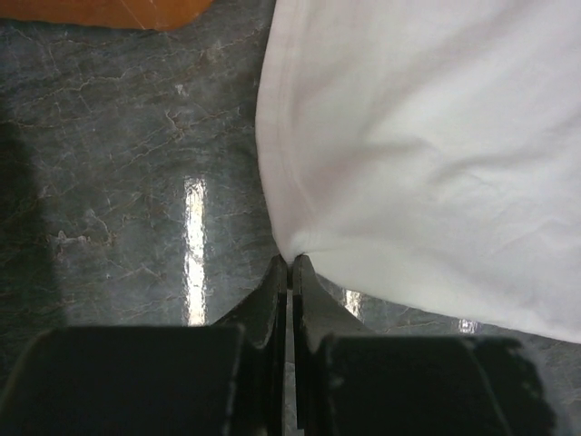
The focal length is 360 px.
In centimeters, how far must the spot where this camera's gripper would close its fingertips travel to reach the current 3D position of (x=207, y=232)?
12.7

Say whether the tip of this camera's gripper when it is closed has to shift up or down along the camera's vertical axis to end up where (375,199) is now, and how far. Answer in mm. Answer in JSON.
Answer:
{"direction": "up", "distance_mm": 34}

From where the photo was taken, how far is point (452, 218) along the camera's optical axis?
0.281m

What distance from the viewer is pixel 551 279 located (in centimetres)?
29.4

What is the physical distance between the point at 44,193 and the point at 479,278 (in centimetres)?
33.2

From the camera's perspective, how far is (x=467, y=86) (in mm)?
266

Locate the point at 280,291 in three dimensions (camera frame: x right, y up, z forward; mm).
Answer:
(-4, -21, 103)

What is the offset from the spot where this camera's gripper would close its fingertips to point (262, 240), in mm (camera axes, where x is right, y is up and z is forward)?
(-23, 3, 117)

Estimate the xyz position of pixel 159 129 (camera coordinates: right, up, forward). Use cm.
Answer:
(-9.4, 6.3, 24.5)

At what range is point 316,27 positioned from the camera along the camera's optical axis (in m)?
0.251

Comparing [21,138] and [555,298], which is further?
[555,298]

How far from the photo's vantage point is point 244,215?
0.858 feet

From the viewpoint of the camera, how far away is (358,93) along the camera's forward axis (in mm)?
259

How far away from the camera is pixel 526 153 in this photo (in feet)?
0.919

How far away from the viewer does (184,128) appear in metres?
0.248

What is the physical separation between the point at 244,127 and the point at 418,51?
0.455ft

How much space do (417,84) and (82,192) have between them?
0.822ft

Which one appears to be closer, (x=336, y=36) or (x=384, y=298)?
(x=336, y=36)

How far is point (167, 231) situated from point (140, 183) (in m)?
0.038

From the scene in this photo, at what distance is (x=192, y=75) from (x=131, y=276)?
0.148m

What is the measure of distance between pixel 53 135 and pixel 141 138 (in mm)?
57

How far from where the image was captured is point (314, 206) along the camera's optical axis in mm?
257

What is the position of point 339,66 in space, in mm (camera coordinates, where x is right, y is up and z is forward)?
(31, 110, 256)

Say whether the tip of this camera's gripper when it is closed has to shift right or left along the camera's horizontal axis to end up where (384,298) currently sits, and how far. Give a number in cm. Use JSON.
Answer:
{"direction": "right", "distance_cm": 7.2}
